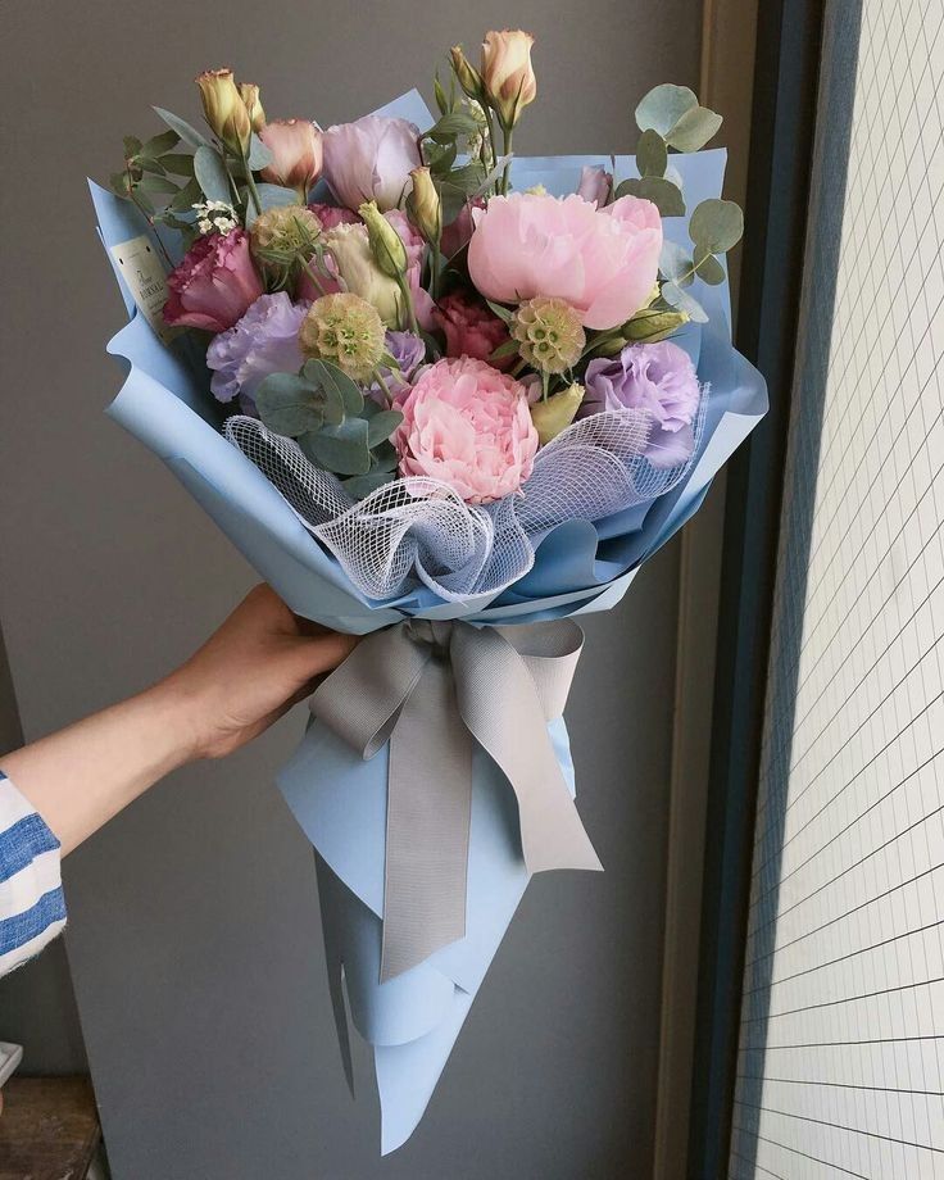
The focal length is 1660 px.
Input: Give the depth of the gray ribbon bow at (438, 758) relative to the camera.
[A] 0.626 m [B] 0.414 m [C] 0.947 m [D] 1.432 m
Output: C
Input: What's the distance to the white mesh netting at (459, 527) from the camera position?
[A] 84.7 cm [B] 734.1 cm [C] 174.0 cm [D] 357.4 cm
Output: A
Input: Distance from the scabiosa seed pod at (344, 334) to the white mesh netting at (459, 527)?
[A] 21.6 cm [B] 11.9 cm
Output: B
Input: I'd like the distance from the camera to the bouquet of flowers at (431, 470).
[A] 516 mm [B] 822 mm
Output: B
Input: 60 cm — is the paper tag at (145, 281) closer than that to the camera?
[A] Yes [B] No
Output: B
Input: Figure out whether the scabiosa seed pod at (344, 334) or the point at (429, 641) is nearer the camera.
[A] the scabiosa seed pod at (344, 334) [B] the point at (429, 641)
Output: A
